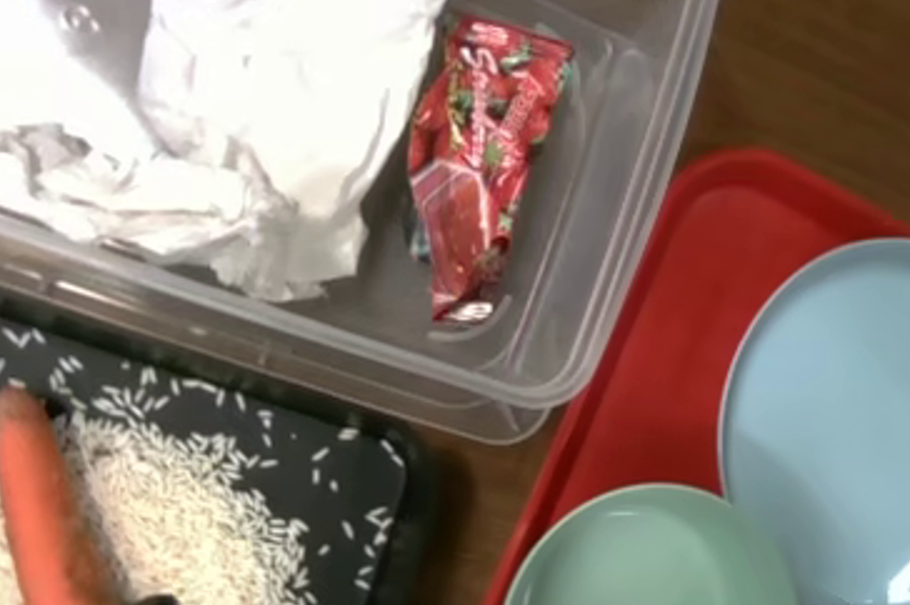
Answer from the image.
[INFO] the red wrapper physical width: 4.7 cm.
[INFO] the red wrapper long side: 11.1 cm.
